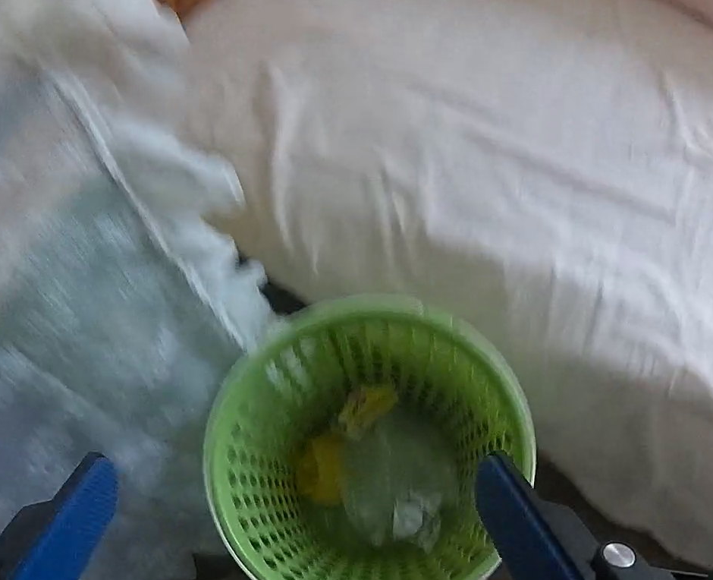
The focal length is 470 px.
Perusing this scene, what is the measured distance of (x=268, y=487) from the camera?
453mm

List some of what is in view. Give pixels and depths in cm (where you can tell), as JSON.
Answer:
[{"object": "yellow snack bag", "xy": [366, 405], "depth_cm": 53.9}, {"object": "clear plastic bag", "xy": [396, 474]}]

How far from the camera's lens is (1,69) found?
17.2 centimetres

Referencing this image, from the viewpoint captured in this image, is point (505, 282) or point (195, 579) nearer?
point (505, 282)

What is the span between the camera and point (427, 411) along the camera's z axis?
0.550 metres

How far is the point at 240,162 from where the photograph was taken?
52.6 centimetres

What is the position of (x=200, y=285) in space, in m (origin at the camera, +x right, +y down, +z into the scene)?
(-0.115, -0.004, 0.335)

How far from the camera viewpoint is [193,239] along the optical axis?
0.317 meters

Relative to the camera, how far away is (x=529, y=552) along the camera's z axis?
3.19 inches

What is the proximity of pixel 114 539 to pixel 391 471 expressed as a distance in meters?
0.309

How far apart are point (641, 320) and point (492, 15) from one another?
523 mm

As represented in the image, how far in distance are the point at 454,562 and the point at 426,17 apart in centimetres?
71.4

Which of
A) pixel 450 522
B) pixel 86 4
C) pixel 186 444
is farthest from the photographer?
pixel 450 522

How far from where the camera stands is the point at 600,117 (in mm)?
531

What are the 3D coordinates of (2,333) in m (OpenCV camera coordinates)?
(-0.189, 0.020, 0.199)

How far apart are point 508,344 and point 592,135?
0.306 metres

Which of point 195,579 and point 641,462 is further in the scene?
point 195,579

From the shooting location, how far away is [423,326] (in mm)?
400
